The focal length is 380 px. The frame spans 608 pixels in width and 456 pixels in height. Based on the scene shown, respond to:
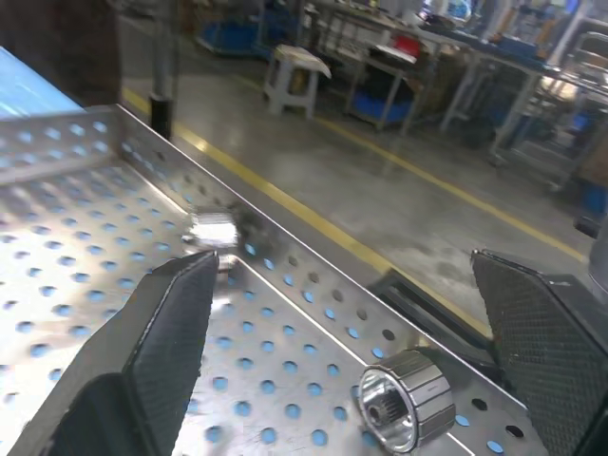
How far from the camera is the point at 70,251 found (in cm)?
21.0

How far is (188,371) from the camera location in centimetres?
7.9

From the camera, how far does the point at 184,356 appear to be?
0.256 ft

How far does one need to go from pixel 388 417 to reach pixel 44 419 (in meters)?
0.15

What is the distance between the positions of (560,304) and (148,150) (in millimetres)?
270

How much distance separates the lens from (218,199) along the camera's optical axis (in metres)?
0.25

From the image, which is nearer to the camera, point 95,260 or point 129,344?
point 129,344

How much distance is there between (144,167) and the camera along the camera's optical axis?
27.8 centimetres

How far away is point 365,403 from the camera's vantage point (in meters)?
0.17

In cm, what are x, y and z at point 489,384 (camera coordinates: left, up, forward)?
(-9.5, -7.9, 18.6)

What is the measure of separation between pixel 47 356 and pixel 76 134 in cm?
16.8

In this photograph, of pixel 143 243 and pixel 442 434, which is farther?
pixel 143 243

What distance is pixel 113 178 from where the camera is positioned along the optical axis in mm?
272

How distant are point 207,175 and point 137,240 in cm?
6.3

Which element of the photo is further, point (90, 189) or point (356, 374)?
point (90, 189)

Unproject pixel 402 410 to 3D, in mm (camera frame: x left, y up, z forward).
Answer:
(-45, -83, 167)

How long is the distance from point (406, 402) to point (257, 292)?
97 millimetres

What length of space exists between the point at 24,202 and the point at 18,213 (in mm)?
10

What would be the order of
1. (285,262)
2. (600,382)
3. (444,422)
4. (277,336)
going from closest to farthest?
(600,382) → (444,422) → (277,336) → (285,262)

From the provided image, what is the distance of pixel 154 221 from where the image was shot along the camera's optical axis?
24.6 centimetres

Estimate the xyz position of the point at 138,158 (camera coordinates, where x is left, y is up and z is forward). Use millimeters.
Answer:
(123, 52, 281)

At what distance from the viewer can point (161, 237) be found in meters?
0.24

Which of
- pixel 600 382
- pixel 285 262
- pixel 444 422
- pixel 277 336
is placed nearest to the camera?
pixel 600 382
